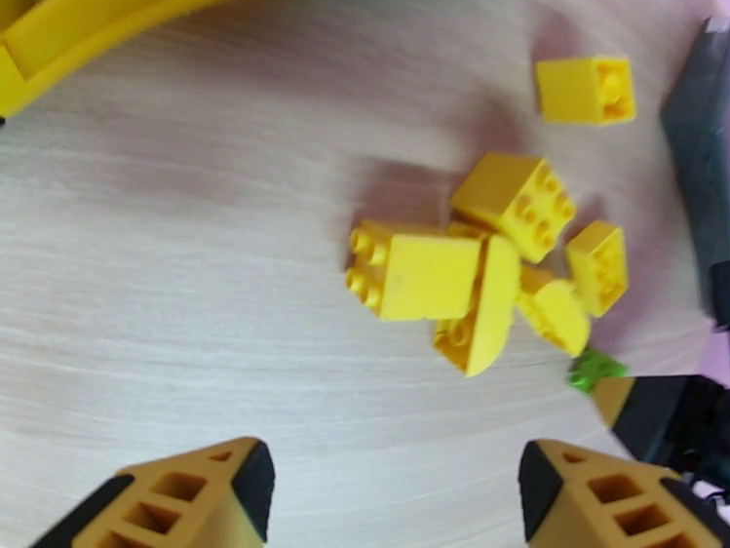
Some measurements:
Measure how far the lone yellow brick at (585,90) sits above or below the gripper's centerline in the wrist view. Report lengths in cm. No need to be exact. -> Estimate: 8 centimetres up.
quick check: the lone yellow brick at (585,90) left or right of the tool tip -> Right.
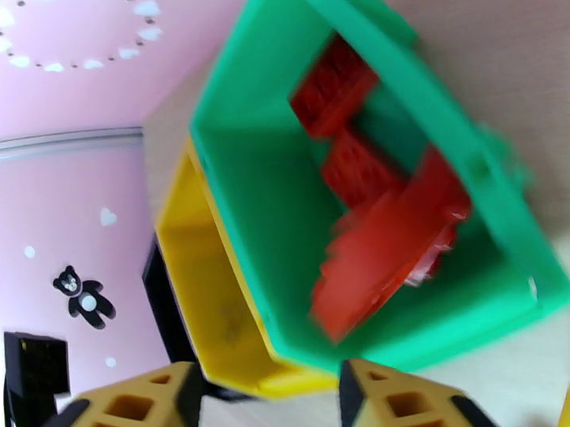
Measure how far the blurred red lego at (389,256) sits above or below the gripper's centerline in the wrist view. Report lengths in cm. No need to be exact. -> Estimate: 2 centimetres up.
quick check: the blurred red lego at (389,256) left or right of the tool tip -> Right.
